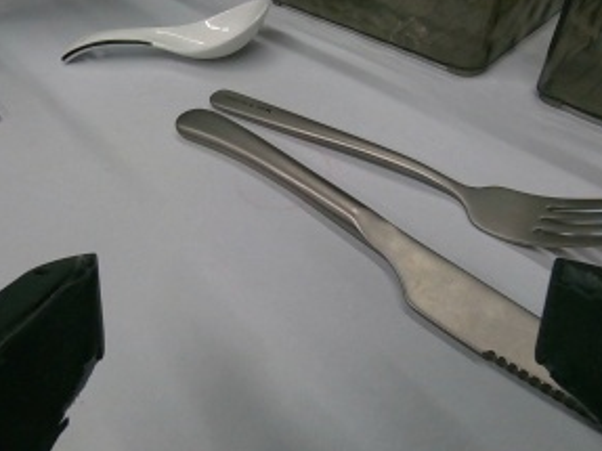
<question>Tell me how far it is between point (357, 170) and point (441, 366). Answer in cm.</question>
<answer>approx 8.2 centimeters</answer>
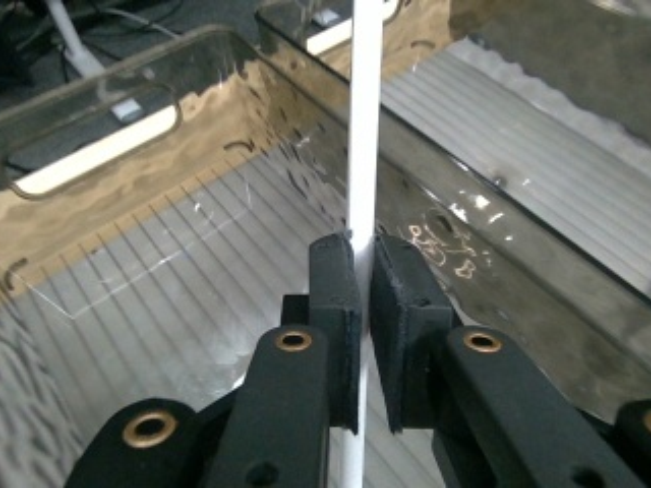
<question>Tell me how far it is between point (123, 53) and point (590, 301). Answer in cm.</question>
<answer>approx 160.2 centimeters</answer>
